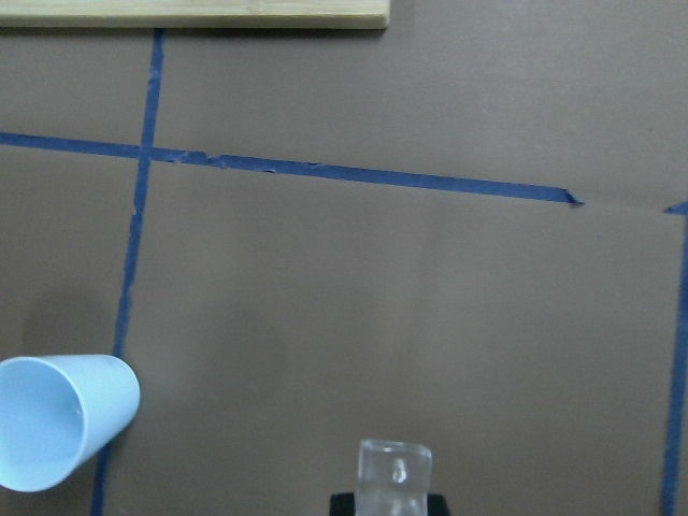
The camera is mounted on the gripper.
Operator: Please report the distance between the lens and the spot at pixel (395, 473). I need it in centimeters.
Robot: 16.0 centimeters.
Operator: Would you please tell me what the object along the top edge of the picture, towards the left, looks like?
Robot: It looks like a piece of pale wood, such as a plank or board.
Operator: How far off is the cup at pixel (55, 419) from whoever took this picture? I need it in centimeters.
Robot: 35.0 centimeters.
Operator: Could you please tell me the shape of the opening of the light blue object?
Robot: Its opening is round.
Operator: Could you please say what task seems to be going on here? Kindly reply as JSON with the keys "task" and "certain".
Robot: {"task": "possibly handling a cup lying on its side on a taped surface", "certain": false}
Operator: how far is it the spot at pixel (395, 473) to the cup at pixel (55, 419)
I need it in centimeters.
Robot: 29.5 centimeters.
